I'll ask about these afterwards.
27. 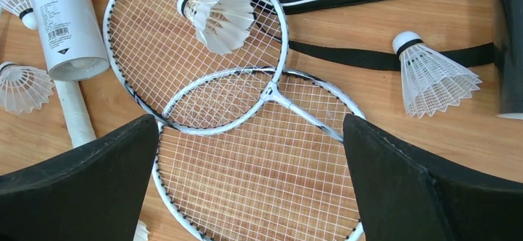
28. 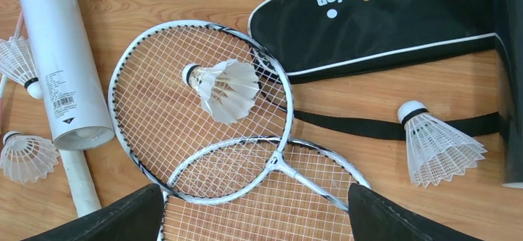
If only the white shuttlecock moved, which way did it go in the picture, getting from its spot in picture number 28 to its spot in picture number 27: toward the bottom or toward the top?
toward the top

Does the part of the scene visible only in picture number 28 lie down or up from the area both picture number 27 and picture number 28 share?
up

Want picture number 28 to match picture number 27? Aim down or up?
down

